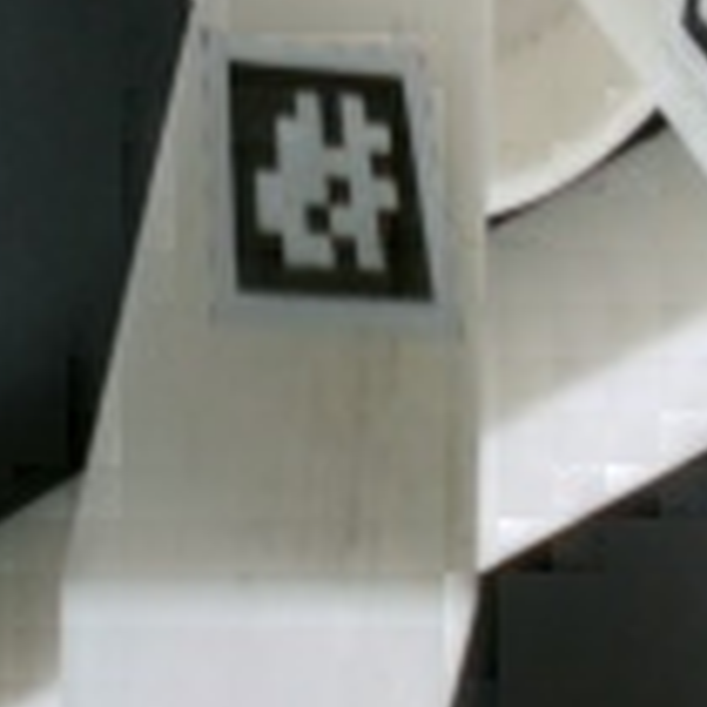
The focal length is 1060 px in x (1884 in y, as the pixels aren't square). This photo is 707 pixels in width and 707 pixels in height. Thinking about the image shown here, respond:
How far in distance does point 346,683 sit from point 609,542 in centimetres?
17.4

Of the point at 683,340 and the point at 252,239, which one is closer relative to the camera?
the point at 252,239

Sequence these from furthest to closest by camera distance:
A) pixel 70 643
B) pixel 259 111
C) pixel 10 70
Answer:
pixel 10 70, pixel 259 111, pixel 70 643

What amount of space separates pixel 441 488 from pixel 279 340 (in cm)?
1.8

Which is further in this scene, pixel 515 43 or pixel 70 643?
pixel 515 43

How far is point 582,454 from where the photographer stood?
0.669 ft

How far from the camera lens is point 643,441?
0.205m

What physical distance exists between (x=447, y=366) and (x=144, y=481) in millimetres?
31

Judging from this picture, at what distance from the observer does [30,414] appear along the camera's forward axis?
0.216m

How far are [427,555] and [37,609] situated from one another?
0.448ft

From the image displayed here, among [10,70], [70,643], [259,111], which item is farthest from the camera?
[10,70]

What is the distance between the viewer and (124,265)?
207mm

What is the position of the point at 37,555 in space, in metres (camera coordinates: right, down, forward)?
(-0.066, 0.024, 0.219)

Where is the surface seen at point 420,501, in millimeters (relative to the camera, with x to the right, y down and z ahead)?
(6, 8, 99)

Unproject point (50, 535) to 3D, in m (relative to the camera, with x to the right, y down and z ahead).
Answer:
(-0.063, 0.021, 0.220)

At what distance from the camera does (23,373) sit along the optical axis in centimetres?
21.2

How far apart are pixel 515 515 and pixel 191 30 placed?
106mm

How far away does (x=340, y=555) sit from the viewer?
0.312 feet

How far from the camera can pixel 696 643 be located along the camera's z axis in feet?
0.921

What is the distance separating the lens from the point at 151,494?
9.4cm

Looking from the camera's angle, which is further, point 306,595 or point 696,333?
point 696,333

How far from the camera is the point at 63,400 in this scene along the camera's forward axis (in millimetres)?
216
